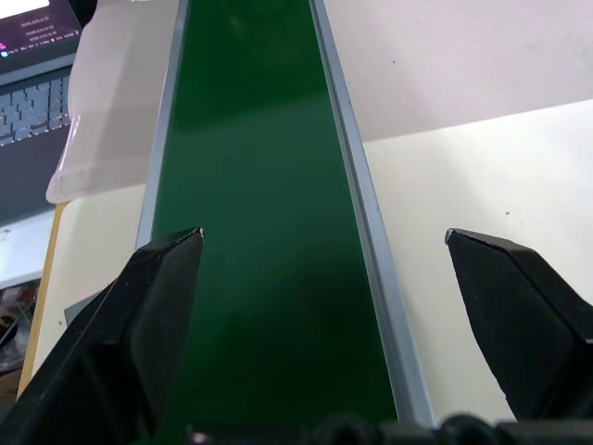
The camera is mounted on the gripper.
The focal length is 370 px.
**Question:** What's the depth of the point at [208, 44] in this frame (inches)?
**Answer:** 8

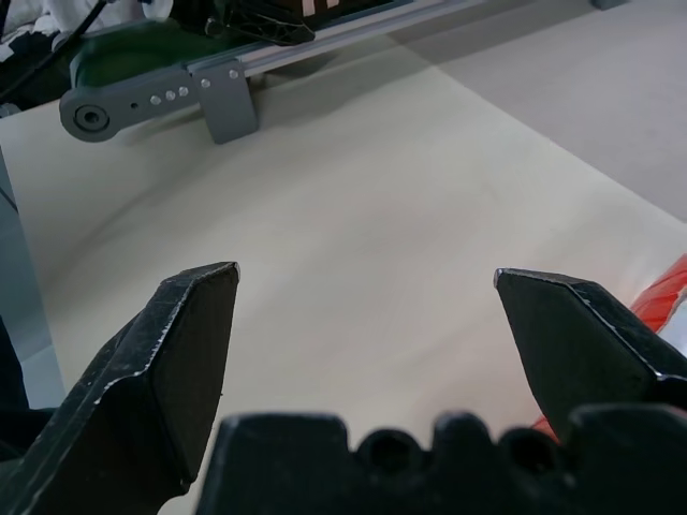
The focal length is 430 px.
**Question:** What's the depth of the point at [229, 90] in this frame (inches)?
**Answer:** 13

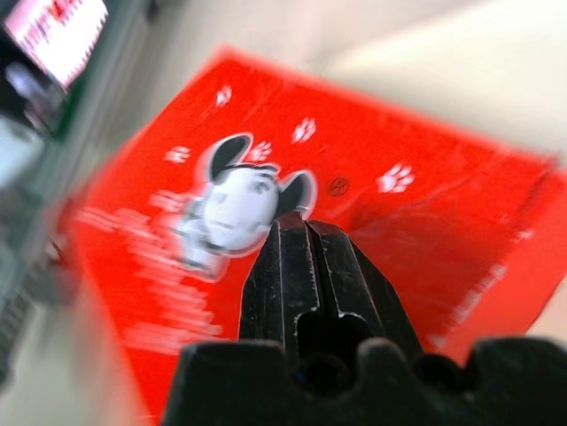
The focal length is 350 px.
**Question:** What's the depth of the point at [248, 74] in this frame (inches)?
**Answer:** 7

